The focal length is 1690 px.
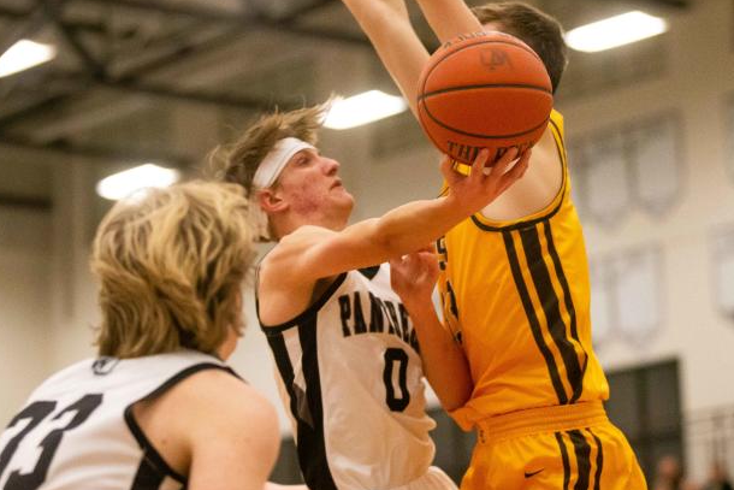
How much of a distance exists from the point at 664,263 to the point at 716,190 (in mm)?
1157

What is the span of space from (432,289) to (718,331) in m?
16.0

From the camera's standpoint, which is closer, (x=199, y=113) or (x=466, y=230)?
(x=466, y=230)

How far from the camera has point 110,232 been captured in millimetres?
3308

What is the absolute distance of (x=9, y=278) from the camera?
29.9 meters

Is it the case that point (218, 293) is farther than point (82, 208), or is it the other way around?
point (82, 208)

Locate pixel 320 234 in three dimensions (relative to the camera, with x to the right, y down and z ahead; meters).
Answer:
(-0.13, -0.03, 4.64)

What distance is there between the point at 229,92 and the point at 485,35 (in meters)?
22.7

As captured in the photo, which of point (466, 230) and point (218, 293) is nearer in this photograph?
point (218, 293)

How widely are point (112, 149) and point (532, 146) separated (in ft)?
81.6

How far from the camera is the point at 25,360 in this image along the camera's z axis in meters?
29.8

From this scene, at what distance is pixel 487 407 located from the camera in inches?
183

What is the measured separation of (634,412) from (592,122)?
151 inches

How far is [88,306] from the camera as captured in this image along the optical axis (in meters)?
29.2

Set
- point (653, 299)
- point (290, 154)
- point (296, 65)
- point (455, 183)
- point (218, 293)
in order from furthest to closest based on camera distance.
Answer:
point (296, 65) > point (653, 299) > point (290, 154) > point (455, 183) > point (218, 293)

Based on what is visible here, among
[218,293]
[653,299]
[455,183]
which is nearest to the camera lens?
[218,293]

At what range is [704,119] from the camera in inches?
807

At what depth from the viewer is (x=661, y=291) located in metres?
20.8

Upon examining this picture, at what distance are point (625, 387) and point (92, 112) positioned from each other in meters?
11.0

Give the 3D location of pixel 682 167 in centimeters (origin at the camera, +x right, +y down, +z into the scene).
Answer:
(390, -95, 2071)

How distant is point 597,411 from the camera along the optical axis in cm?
467

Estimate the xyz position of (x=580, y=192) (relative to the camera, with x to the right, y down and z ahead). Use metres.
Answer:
(2.81, -0.70, 22.13)

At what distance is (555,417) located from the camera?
4.59 meters
